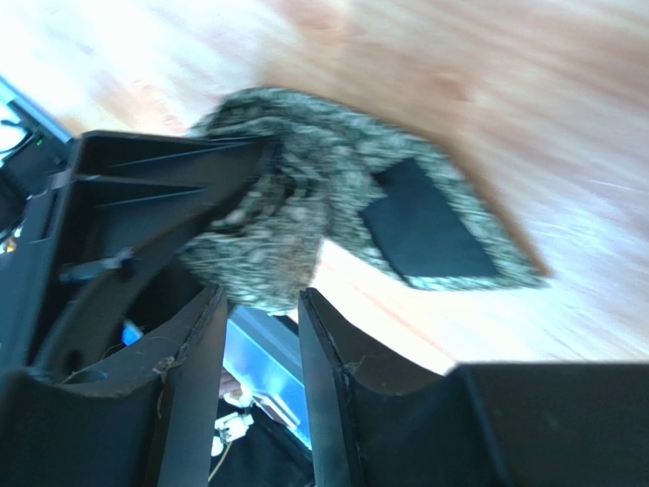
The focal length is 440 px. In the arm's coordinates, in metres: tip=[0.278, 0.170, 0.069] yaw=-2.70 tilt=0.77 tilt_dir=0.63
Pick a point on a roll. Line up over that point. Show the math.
Roll: at (291, 223)
Spot straight below the gripper: (355, 200)
Gap right in the picture ≈ -0.012 m
Gap up in the picture ≈ -0.005 m
Picture right, in the arm's axes = (cos(yaw), sin(yaw)) = (cos(-2.70), sin(-2.70)) = (-0.904, -0.427)
Picture up, in the arm's axes = (-sin(yaw), cos(yaw)) = (0.427, -0.904)
Move = gap right × picture right + gap up × picture up = -0.012 × (-0.904, -0.427) + (-0.005) × (0.427, -0.904) = (0.009, 0.010) m
Goal = tip + move = (0.278, 0.170) + (0.009, 0.010) = (0.287, 0.180) m
Length of the move = √(0.009² + 0.010²) = 0.013 m
Lined up before moving (within 0.02 m)? 0.013 < 0.02, so yes
